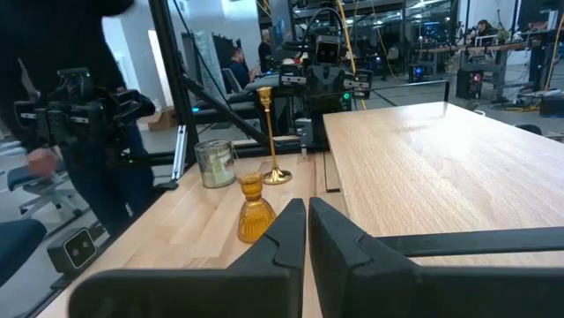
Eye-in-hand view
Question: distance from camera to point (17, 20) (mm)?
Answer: 696 mm

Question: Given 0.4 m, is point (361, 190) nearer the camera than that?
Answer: yes

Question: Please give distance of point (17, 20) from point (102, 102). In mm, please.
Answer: 257 mm

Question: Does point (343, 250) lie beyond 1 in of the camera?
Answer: yes

